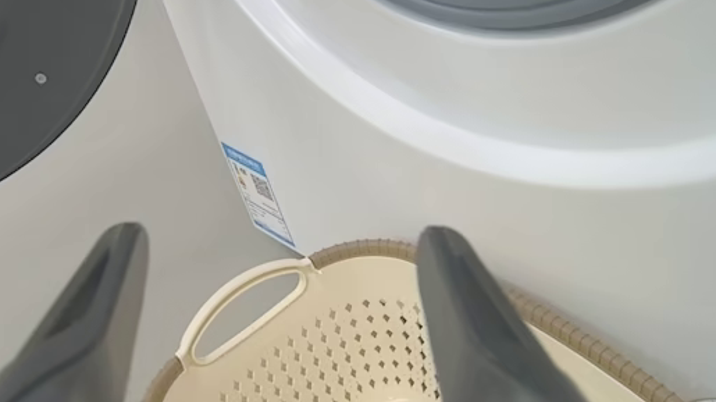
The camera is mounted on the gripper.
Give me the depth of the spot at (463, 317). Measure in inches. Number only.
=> 3.5
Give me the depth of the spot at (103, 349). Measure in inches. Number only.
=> 3.2
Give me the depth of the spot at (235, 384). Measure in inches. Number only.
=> 18.8
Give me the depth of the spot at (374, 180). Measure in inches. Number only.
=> 19.2
